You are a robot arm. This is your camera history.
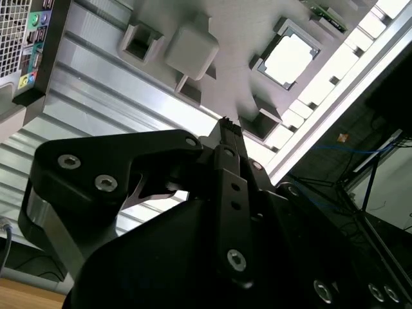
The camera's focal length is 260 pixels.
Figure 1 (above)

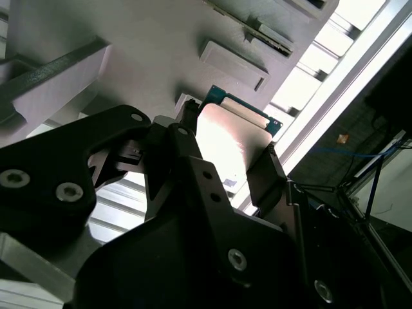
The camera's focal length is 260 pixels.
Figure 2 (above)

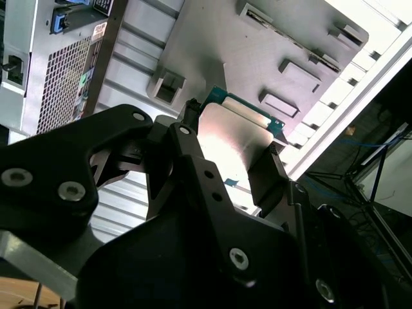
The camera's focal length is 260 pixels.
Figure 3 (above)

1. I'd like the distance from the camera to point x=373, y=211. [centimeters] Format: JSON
{"value_cm": 115.9}
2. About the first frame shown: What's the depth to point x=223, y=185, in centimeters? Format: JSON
{"value_cm": 9.3}
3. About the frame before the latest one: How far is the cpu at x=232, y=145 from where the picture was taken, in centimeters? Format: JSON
{"value_cm": 14.4}
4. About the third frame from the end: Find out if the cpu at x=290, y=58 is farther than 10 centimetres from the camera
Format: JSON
{"value": true}
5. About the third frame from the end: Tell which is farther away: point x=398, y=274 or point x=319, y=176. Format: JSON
{"value": "point x=319, y=176"}
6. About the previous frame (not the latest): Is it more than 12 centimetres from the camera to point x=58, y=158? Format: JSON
{"value": false}
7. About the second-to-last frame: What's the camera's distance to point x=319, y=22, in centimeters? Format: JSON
{"value_cm": 19.6}
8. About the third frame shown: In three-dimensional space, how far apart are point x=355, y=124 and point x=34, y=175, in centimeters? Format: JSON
{"value_cm": 151.7}
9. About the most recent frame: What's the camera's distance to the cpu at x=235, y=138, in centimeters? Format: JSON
{"value_cm": 15.2}
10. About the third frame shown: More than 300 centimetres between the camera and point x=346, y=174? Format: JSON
{"value": false}
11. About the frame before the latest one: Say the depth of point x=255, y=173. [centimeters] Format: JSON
{"value_cm": 14.7}
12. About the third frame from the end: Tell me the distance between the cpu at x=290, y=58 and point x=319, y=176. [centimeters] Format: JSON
{"value_cm": 133.0}
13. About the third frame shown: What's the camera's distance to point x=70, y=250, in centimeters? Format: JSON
{"value_cm": 6.2}
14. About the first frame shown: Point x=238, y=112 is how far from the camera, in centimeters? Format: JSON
{"value_cm": 33.6}
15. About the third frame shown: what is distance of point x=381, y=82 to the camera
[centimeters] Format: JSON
{"value_cm": 34.8}
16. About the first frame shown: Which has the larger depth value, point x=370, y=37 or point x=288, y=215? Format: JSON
{"value": "point x=370, y=37"}
